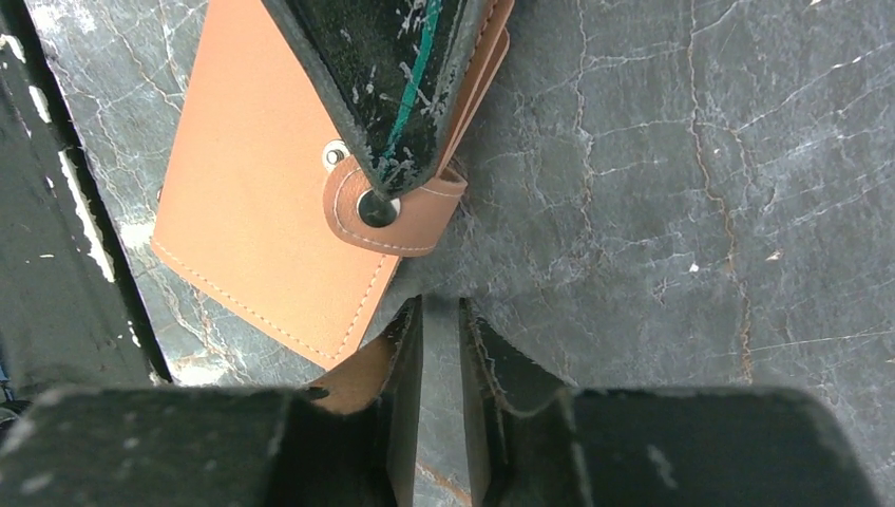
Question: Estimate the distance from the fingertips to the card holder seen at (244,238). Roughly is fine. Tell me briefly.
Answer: Around 6 cm, I'd say.

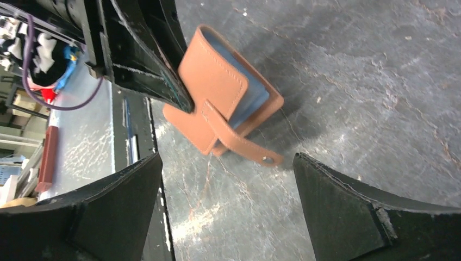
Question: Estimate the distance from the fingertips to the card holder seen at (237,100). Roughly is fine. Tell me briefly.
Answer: Around 4 cm, I'd say.

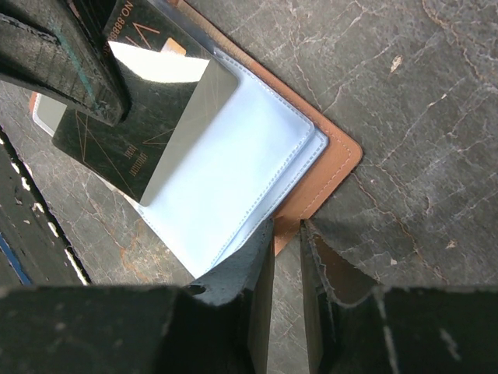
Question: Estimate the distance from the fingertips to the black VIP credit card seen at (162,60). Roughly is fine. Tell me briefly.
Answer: Around 9 cm, I'd say.

